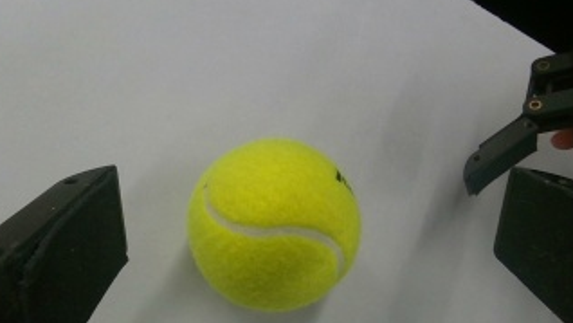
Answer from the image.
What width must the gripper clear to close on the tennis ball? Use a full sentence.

From the image, the width of the tennis ball is estimated at 61 millimeters.

